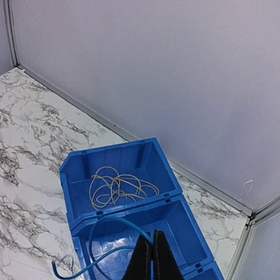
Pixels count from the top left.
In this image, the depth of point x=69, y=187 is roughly 45.1 centimeters.
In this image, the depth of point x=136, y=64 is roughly 46.4 centimeters.
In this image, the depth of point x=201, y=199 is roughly 51.8 centimeters.
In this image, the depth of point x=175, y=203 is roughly 40.4 centimeters.
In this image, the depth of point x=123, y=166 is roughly 50.9 centimeters.
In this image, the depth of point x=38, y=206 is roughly 43.5 centimeters.
